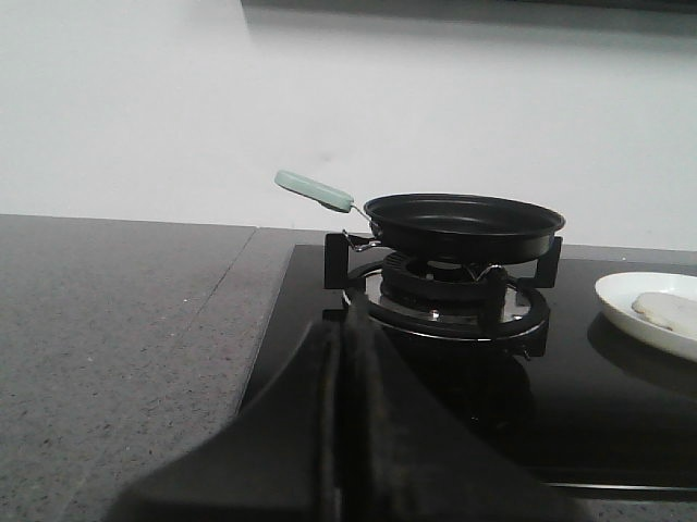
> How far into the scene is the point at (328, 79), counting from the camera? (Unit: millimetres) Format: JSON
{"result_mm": 693}
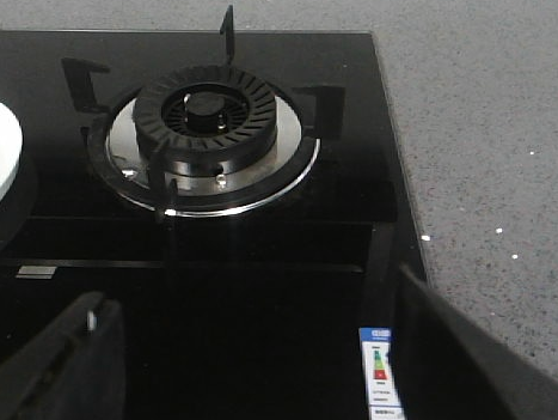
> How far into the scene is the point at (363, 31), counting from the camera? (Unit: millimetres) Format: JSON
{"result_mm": 586}
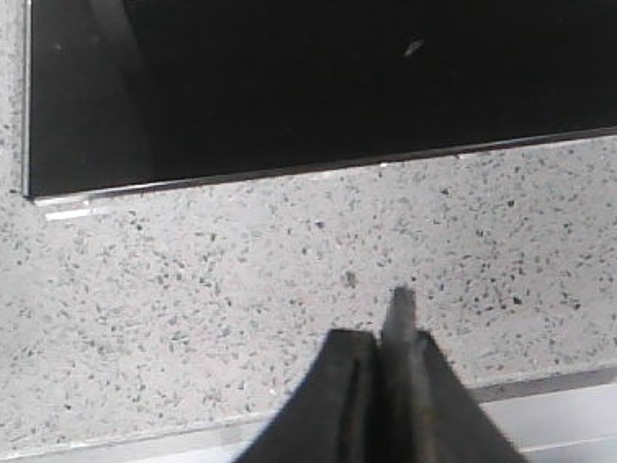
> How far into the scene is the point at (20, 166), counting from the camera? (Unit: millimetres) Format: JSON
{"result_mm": 304}
